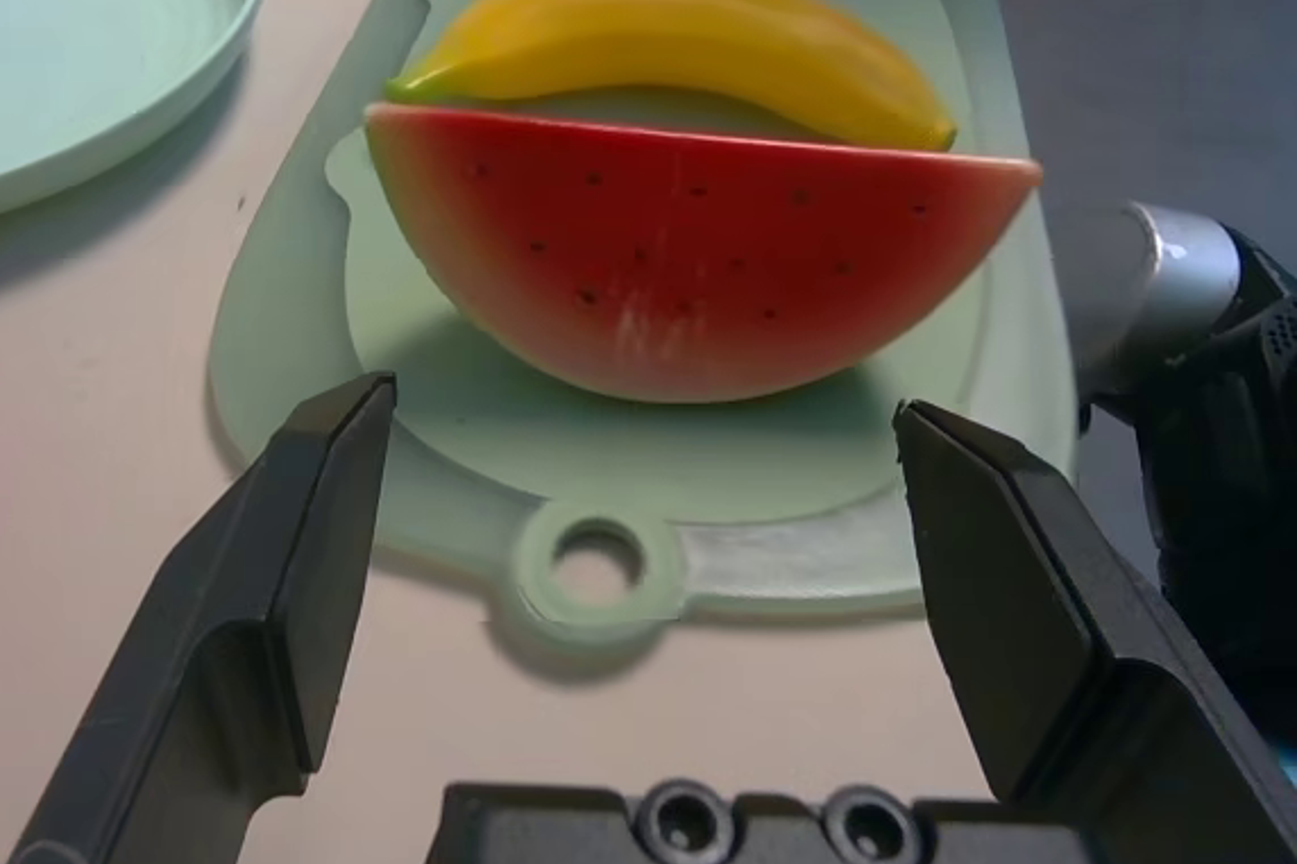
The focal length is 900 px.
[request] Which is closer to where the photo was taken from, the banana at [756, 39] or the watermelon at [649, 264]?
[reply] the watermelon
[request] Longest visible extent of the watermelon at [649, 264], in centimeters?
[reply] 10.8 cm
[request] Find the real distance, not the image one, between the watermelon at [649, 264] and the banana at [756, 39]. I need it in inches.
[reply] 4.5 in
